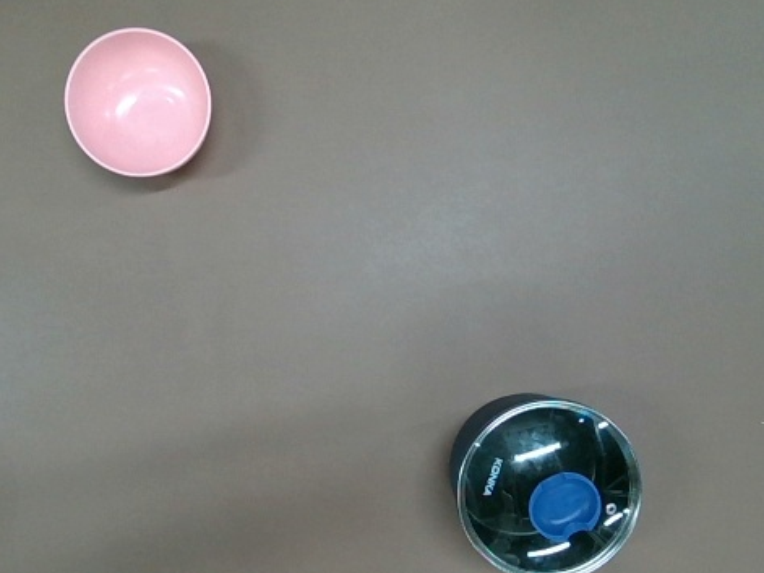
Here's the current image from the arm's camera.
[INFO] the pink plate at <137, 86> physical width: 0.134 meters
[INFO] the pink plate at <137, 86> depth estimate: 0.615 meters
